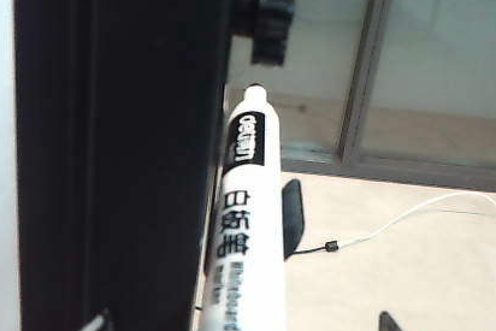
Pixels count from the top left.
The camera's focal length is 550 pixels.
Query: To find the stand located at (130, 110) in a copy of this photo flipped top-to-bottom, should you look on the right or left?
A. left B. right
Result: A. left
Query: Suppose a robot must pull the stand located at (130, 110), not push it, so it ends up further off-centre in the image. Which side of the stand located at (130, 110) should the gripper hold, right or left?
A. right B. left
Result: B. left
